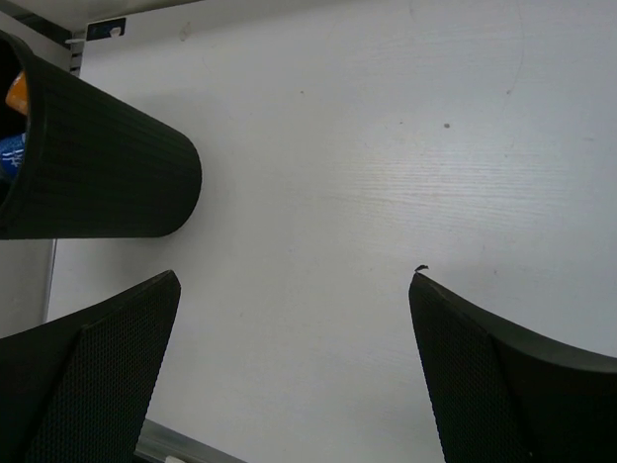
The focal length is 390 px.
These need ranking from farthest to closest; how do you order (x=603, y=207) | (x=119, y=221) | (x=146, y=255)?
(x=146, y=255) > (x=119, y=221) > (x=603, y=207)

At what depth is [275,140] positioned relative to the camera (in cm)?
56.3

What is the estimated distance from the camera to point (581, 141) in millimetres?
401

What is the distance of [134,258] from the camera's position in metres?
0.67

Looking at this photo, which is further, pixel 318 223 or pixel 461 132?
pixel 318 223

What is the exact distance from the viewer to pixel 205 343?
1.935 feet

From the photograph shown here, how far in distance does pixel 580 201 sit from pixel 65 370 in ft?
1.52

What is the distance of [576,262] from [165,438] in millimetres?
626

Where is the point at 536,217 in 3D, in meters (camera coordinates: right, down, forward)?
(0.246, -0.016, 0.414)

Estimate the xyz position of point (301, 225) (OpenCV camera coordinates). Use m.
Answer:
(-0.010, -0.009, 0.535)

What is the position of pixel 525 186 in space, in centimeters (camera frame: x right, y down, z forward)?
(23.8, -4.9, 42.0)

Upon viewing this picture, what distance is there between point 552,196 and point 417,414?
28.7cm

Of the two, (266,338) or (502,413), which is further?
(266,338)

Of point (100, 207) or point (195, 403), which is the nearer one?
point (100, 207)

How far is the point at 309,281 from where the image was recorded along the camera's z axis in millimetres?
522

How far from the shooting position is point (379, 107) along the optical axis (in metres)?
0.50

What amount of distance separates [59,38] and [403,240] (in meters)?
0.84

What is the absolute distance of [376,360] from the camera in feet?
1.56

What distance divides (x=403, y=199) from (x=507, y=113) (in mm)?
149

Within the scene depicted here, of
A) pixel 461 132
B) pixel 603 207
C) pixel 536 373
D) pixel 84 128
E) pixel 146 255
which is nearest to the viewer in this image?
pixel 536 373

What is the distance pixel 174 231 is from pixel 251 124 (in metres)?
0.21

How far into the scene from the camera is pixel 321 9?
545 mm

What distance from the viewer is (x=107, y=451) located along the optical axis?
0.321ft
